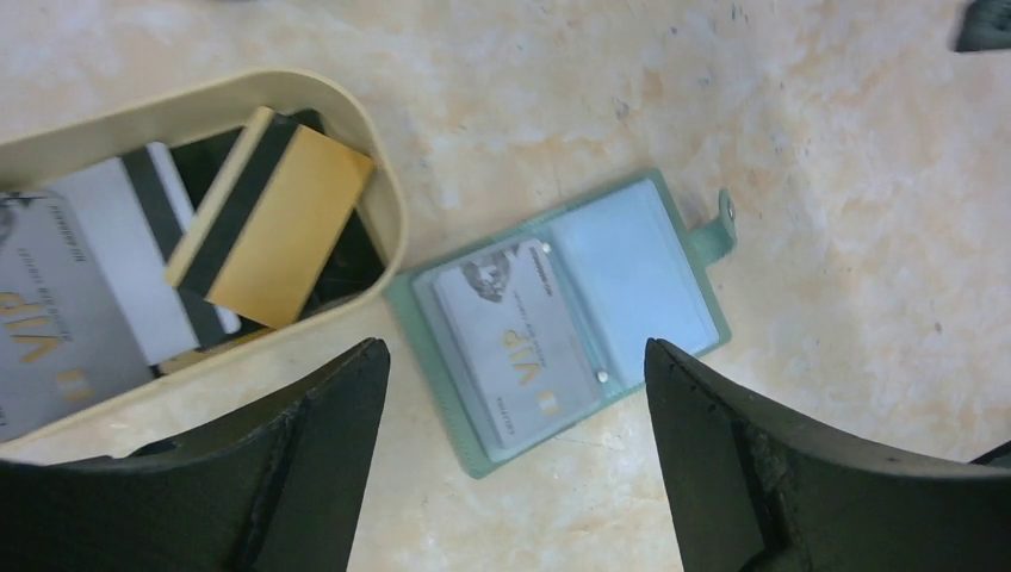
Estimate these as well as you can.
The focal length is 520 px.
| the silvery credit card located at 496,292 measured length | 3.6 inches |
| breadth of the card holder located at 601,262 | 4.0 inches |
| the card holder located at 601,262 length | 6.9 inches |
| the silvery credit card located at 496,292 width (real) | 2.2 inches |
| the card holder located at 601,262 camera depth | 10.4 inches |
